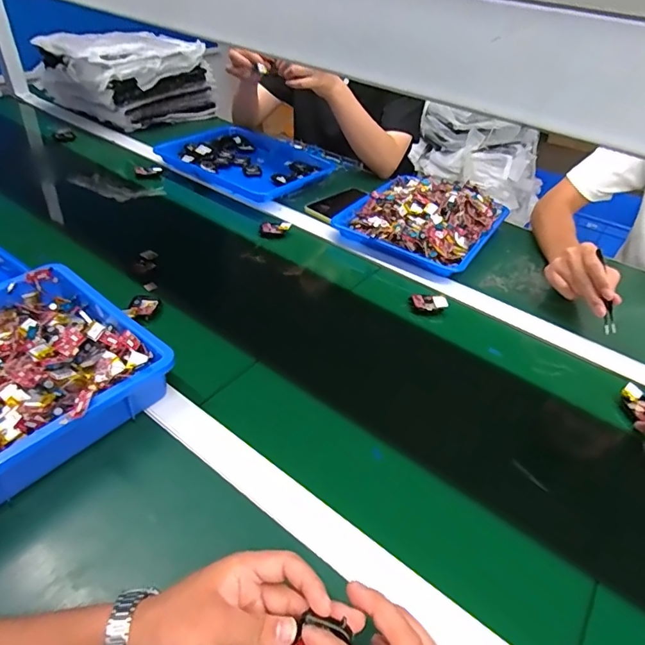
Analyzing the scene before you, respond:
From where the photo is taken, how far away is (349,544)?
497 millimetres

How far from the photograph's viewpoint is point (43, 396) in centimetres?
42.5

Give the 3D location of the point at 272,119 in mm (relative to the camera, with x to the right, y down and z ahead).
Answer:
(-248, -1013, 2305)

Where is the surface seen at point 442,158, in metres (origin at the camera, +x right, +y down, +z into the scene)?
(0.383, -0.526, 1.478)

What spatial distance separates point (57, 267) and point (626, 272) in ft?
3.19

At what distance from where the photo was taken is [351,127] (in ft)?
3.07

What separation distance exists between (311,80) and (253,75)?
0.17 metres

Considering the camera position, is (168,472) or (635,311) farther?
(635,311)

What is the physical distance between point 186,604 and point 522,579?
0.30 metres

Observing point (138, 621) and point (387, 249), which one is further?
point (387, 249)

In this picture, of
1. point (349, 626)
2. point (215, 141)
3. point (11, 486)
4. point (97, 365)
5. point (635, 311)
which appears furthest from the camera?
point (215, 141)

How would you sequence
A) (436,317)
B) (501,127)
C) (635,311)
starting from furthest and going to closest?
(501,127) > (635,311) > (436,317)

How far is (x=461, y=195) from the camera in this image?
822 millimetres

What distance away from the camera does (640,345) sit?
2.817 feet

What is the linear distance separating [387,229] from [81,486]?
0.57 meters

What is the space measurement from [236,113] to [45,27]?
49.7 cm

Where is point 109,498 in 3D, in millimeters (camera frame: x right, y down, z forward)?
(-195, 161, 424)

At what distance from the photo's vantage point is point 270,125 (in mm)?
2326

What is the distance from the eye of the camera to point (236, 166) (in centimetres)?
93.7

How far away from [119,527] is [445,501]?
1.017ft

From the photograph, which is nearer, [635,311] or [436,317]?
[436,317]

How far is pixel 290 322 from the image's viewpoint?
1473mm

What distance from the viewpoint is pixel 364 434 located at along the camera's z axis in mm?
501
